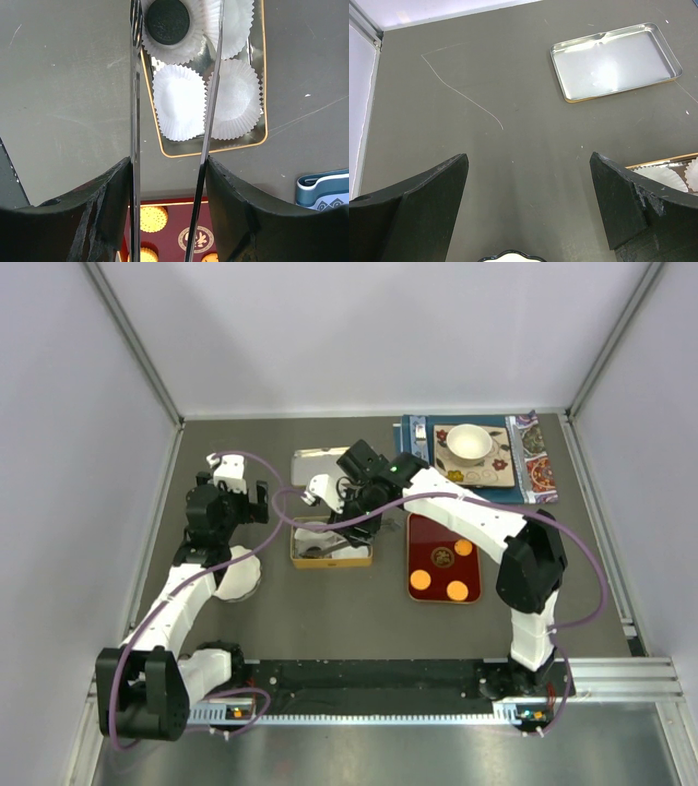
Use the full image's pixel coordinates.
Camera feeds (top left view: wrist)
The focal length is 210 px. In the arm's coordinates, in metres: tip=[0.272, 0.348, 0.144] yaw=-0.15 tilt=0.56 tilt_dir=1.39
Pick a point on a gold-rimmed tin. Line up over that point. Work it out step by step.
Gold-rimmed tin: at (262, 82)
Going straight down, the gripper lands at: (168, 124)
Error right in the picture: about 0.094 m
Error up in the picture: about 0.050 m
Picture right, in the arm's axes = (cos(yaw), sin(yaw)) = (cos(-0.15), sin(-0.15)) = (0.989, -0.149)
Picture up, in the arm's axes = (-sin(yaw), cos(yaw)) = (0.149, 0.989)
Move = error right * picture right + error up * picture up = 0.094 * (0.989, -0.149) + 0.050 * (0.149, 0.989) = (0.100, 0.035) m
New position = tip + move = (0.272, 0.348) + (0.100, 0.035) = (0.372, 0.383) m
Distance to move = sqrt(0.100^2 + 0.035^2) = 0.106 m
Lined up already (within 0.02 m)? 0.106 >= 0.02, so no
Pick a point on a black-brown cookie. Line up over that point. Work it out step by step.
Black-brown cookie: at (168, 22)
Going straight down, the gripper lands at: (168, 124)
Error right in the picture: about -0.001 m
Error up in the picture: about 0.107 m
Picture right, in the arm's axes = (cos(yaw), sin(yaw)) = (cos(-0.15), sin(-0.15)) = (0.989, -0.149)
Picture up, in the arm's axes = (-sin(yaw), cos(yaw)) = (0.149, 0.989)
Move = error right * picture right + error up * picture up = -0.001 * (0.989, -0.149) + 0.107 * (0.149, 0.989) = (0.015, 0.106) m
New position = tip + move = (0.272, 0.348) + (0.015, 0.106) = (0.287, 0.454) m
Distance to move = sqrt(0.015^2 + 0.106^2) = 0.107 m
Lined up already (within 0.02 m)? 0.107 >= 0.02, so no
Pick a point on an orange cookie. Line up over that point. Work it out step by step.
Orange cookie: at (154, 218)
Going straight down, the gripper lands at: (168, 124)
Error right in the picture: about -0.020 m
Error up in the picture: about -0.148 m
Picture right, in the arm's axes = (cos(yaw), sin(yaw)) = (cos(-0.15), sin(-0.15)) = (0.989, -0.149)
Picture up, in the arm's axes = (-sin(yaw), cos(yaw)) = (0.149, 0.989)
Move = error right * picture right + error up * picture up = -0.020 * (0.989, -0.149) + (-0.148) * (0.149, 0.989) = (-0.042, -0.143) m
New position = tip + move = (0.272, 0.348) + (-0.042, -0.143) = (0.230, 0.205) m
Distance to move = sqrt((-0.042)^2 + (-0.143)^2) = 0.149 m
Lined up already (within 0.02 m)? 0.149 >= 0.02, so no
